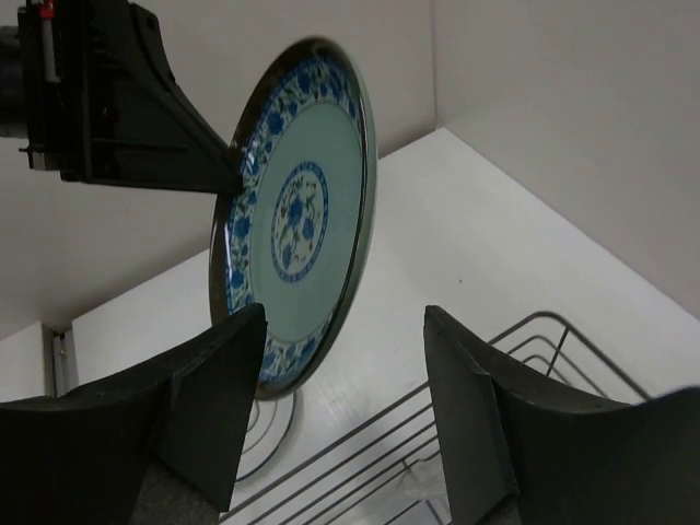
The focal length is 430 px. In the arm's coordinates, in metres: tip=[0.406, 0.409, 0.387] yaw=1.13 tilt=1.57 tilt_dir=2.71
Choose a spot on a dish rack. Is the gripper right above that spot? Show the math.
Dish rack: pixel (380, 475)
Going straight down, the gripper lands at: (342, 314)
Error right in the image ≈ -0.031 m (measured in the arm's xy plane; from this camera angle, the point appears right of the landing spot)
Error up in the image ≈ 0.033 m (measured in the arm's xy plane; from this camera angle, the point appears below the landing spot)
Image right, in the arm's axes = (cos(yaw), sin(yaw)) = (cos(1.13), sin(1.13)) = (0.427, 0.904)
Image up, in the arm's axes = (-sin(yaw), cos(yaw)) = (-0.904, 0.427)
Move = error right × image right + error up × image up = -0.031 × (0.427, 0.904) + 0.033 × (-0.904, 0.427) = (-0.043, -0.014) m
Goal = tip + move = (0.406, 0.409) + (-0.043, -0.014) = (0.363, 0.395) m
Length of the move = √((-0.043)² + (-0.014)²) = 0.045 m
Lined up (within 0.02 m)? 0.045 ≥ 0.02, so no
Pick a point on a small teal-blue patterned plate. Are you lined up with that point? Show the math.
Small teal-blue patterned plate: pixel (290, 240)
Going straight down, the gripper lands at: (342, 314)
Error right in the image ≈ -0.027 m
Error up in the image ≈ 0.048 m
Image right, in the arm's axes = (cos(yaw), sin(yaw)) = (cos(1.13), sin(1.13)) = (0.427, 0.904)
Image up, in the arm's axes = (-sin(yaw), cos(yaw)) = (-0.904, 0.427)
Move = error right × image right + error up × image up = -0.027 × (0.427, 0.904) + 0.048 × (-0.904, 0.427) = (-0.055, -0.004) m
Goal = tip + move = (0.406, 0.409) + (-0.055, -0.004) = (0.351, 0.405) m
Length of the move = √((-0.055)² + (-0.004)²) = 0.055 m
Lined up (within 0.02 m)? 0.055 ≥ 0.02, so no
